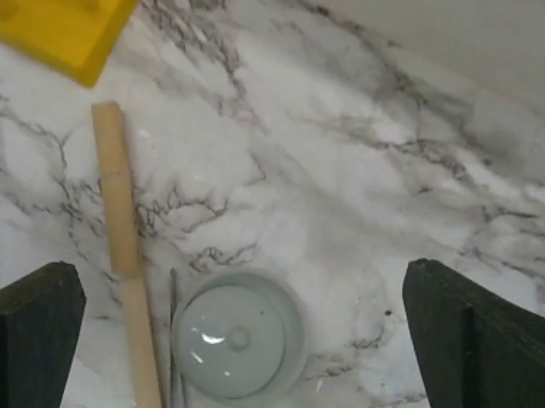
1. Camera-to-wooden stick at (130,280) range? Round it. Use a full sentence.
From the look of it, the wooden stick at (130,280) is 29 cm from the camera.
2. Please determine how far apart the wooden stick at (130,280) and point (37,397) are. Round it. Tell me briefly.
Straight-line distance, the wooden stick at (130,280) to point (37,397): 17 cm.
3. Point (64,197) or point (37,397), farther from camera? Use a full sentence.
When point (64,197) and point (37,397) are compared by camera distance, the farther is point (64,197).
4. Point (105,66) is how far from the camera? Round it. Use a full sentence.
Point (105,66) sits 31 cm from the camera.
5. Range to point (381,161)? Round it. Use a full sentence.
Point (381,161) is at a depth of 30 cm.
6. Please report the distance between the lens and point (324,19). Round it. Use a full sentence.
Relative to the camera, point (324,19) sits at a depth of 31 cm.
7. Work out how far point (26,195) is from the camera's viewpoint. Round it. Use a full sentence.
The distance from the camera to point (26,195) is 30 cm.
